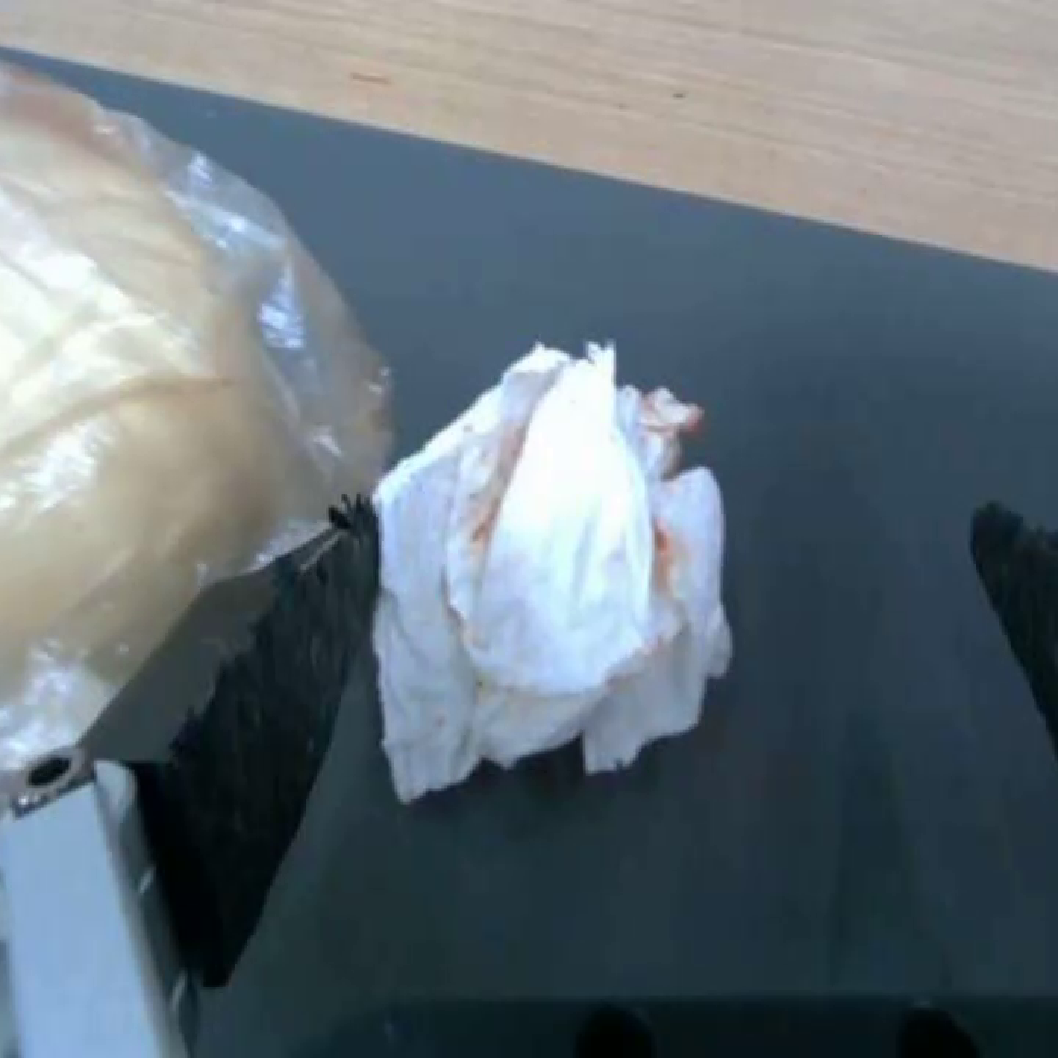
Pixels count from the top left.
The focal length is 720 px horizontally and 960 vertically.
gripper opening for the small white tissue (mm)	54
